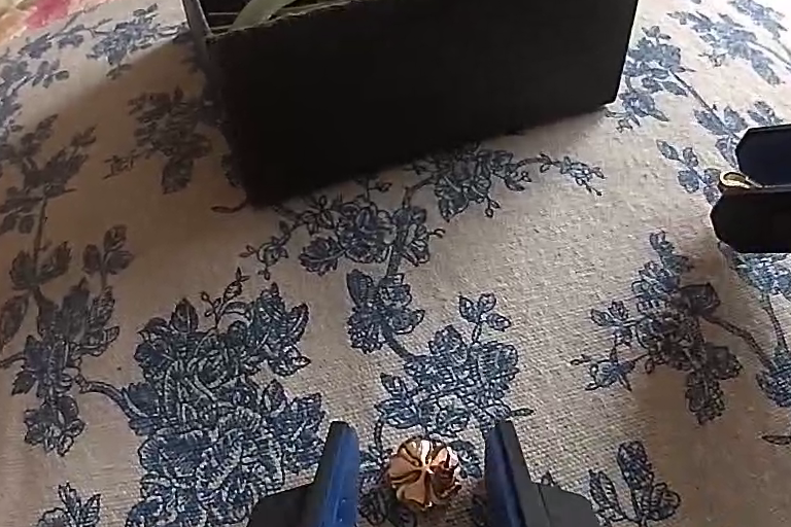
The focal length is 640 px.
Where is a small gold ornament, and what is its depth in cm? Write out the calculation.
Position in the image: (421, 472)
Edge pixels: (391, 456), (456, 488)
Span in pixels = sqrt((456 - 391)^2 + (488 - 456)^2) = 72 px
Actual span ≈ 1.5 cm
Distance from the camera = focal length * actual span / span in pixels = 640 * 1.5 / 72 = 13.3 cm
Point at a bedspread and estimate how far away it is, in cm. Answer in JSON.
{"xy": [14, 347], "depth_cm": 14.8}
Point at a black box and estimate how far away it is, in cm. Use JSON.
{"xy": [370, 82], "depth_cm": 15.9}
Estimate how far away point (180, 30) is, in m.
0.25
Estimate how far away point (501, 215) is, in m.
0.17
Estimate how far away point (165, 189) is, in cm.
18.4
